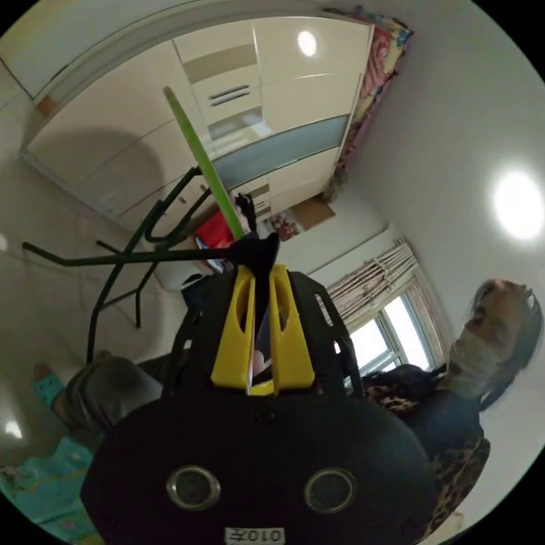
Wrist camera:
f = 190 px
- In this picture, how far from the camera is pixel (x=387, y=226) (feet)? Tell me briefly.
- Pixel (x=387, y=226) sits about 8.7 feet away.
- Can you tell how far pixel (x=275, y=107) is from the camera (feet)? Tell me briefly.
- 3.3 feet.
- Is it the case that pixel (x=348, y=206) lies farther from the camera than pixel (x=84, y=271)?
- yes
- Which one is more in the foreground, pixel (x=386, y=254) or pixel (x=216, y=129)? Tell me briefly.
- I'd say pixel (x=216, y=129).
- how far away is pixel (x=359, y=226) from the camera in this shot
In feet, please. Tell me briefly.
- It's roughly 8.9 feet from the lens.
